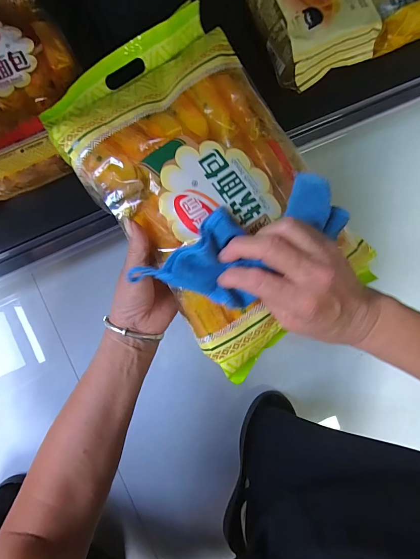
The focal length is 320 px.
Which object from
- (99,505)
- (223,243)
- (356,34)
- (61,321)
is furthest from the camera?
(61,321)

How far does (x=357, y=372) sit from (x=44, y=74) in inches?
26.46

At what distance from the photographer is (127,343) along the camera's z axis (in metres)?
0.324

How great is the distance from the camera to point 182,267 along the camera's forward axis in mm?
286

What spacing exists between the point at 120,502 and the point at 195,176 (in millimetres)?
543

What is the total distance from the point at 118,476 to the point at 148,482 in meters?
0.053

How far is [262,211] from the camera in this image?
297 mm

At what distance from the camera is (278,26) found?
1.415ft

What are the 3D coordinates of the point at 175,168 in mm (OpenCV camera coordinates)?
(-32, -101, 288)

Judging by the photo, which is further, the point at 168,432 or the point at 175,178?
the point at 168,432

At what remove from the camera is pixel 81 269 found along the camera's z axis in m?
0.530

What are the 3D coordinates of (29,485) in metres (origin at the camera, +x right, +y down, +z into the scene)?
(-0.172, 0.197, 0.296)

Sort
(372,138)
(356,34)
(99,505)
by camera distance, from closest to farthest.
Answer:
(99,505)
(356,34)
(372,138)

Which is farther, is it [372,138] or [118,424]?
[372,138]

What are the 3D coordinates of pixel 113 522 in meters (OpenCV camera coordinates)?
(-0.162, 0.406, 0.518)

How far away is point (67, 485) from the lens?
0.952 feet

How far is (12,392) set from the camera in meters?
0.517

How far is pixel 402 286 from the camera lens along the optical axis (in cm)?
63.7

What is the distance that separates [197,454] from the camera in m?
0.553

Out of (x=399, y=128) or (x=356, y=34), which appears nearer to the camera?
(x=356, y=34)

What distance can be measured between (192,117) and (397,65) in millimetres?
545

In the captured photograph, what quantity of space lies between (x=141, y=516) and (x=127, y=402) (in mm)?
338

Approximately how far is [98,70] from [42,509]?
43.4cm
